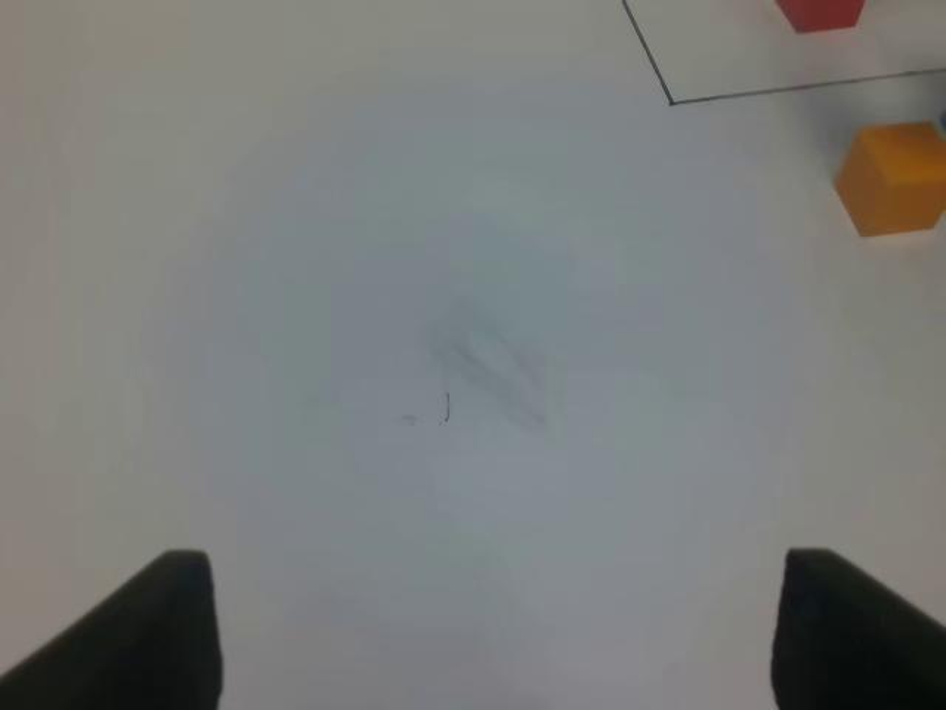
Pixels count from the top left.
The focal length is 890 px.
**gripper pushed 0.1 m where it points... still short of the orange cube at (892, 178)? (yes/no)**
Yes.

**Does the end effector have to travel left to line up with the orange cube at (892, 178)? (yes/no)**
No.

